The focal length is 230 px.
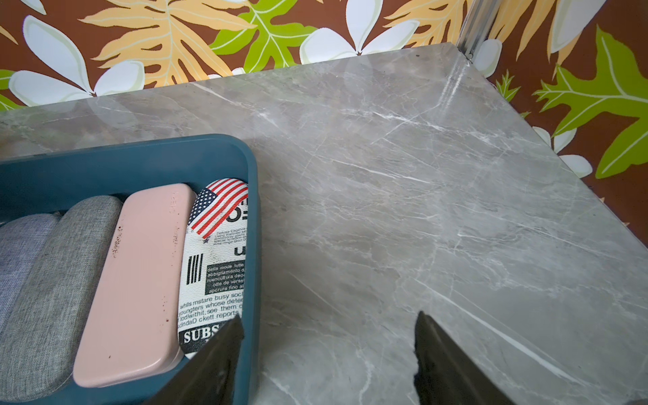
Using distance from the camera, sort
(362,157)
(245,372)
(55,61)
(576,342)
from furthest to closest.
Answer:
(55,61), (362,157), (576,342), (245,372)

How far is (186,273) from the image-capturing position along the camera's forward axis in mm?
195

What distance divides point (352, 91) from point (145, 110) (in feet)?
1.110

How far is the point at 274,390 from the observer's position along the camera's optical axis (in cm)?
18.3

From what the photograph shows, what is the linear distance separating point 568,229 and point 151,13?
612 millimetres

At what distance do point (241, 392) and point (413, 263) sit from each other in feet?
0.577

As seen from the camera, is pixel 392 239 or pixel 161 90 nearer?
pixel 392 239

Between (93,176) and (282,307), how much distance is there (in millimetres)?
238

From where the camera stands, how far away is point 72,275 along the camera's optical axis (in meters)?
0.192

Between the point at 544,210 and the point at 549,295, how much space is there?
9.2 cm

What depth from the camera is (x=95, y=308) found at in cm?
18.4

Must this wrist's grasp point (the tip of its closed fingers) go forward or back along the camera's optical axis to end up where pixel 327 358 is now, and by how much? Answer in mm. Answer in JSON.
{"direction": "forward", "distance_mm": 96}

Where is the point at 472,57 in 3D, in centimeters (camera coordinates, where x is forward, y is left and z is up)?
(46.8, -30.9, 27.8)

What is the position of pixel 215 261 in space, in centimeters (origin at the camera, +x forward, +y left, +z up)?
(19.8, 9.3, -4.8)

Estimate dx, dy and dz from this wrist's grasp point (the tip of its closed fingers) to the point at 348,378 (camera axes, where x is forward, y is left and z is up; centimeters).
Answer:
(8.9, -2.1, -8.3)

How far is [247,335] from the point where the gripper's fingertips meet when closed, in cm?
6.7

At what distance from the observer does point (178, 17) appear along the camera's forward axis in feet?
1.174

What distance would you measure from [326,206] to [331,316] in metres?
0.109

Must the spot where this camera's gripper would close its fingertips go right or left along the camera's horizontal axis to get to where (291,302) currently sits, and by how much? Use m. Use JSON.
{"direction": "left", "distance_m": 0.030}

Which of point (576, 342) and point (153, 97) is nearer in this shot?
point (576, 342)

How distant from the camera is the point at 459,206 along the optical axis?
10.20 inches

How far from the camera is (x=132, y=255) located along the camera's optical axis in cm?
20.7

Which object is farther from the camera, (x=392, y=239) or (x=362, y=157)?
(x=362, y=157)

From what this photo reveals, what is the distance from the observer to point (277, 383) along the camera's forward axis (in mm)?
185

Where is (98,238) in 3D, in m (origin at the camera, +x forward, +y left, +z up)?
(0.211, 0.209, -0.032)

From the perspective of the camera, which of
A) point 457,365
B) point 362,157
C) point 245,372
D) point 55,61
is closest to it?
point 457,365

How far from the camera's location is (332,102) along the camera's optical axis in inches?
14.21
